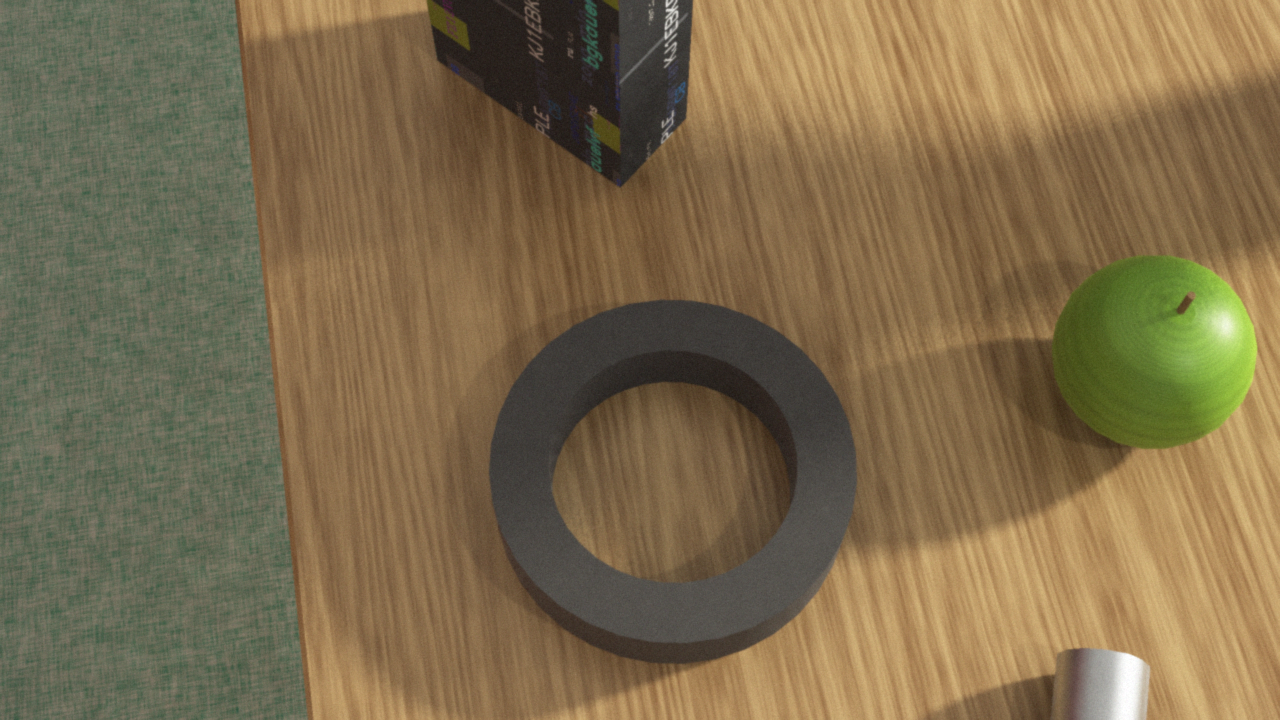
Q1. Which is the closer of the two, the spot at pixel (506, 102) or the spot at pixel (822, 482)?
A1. The spot at pixel (822, 482)

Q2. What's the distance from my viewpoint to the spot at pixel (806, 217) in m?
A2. 0.547 m

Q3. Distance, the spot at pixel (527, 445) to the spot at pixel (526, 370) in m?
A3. 0.025 m

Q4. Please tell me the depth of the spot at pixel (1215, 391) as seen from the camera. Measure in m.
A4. 0.469 m

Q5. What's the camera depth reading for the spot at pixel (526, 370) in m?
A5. 0.495 m

